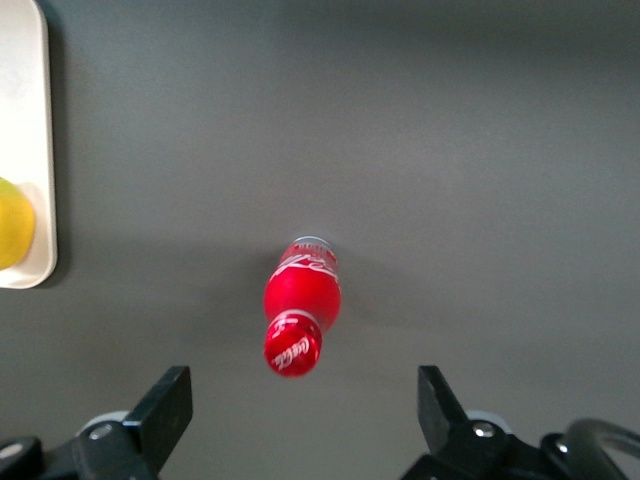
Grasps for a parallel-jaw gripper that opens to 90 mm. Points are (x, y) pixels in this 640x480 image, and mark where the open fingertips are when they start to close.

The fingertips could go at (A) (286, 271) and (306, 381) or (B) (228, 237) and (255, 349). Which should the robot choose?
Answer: A

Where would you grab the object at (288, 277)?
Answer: [[253, 307], [344, 325]]

